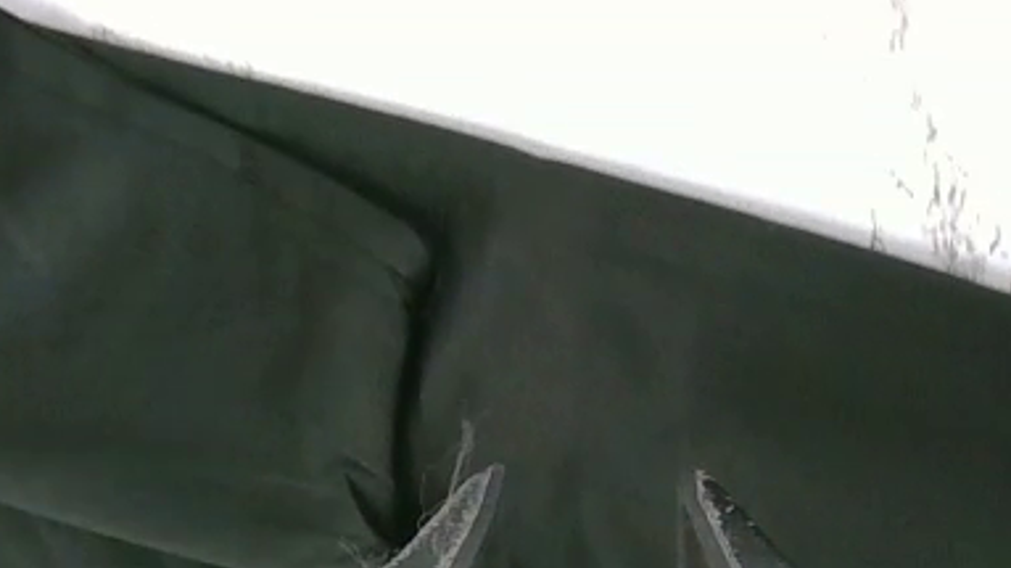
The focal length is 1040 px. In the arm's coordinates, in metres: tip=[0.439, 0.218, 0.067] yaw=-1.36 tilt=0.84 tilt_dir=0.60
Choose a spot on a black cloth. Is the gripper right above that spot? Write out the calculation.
Black cloth: at (191, 323)
Where the gripper would land: (691, 447)
Offset right in the image: about -0.115 m
Offset up in the image: about 0.022 m
Image right, in the arm's axes = (cos(yaw), sin(yaw)) = (cos(-1.36), sin(-1.36)) = (0.209, -0.978)
Image up, in the arm's axes = (-sin(yaw), cos(yaw)) = (0.978, 0.209)
Move = offset right * image right + offset up * image up = -0.115 * (0.209, -0.978) + 0.022 * (0.978, 0.209) = (-0.003, 0.117) m
New position = tip + move = (0.439, 0.218) + (-0.003, 0.117) = (0.436, 0.335) m
Distance to move = sqrt((-0.003)^2 + 0.117^2) = 0.117 m
Lined up (within 0.02 m)? 0.117 >= 0.02, so no
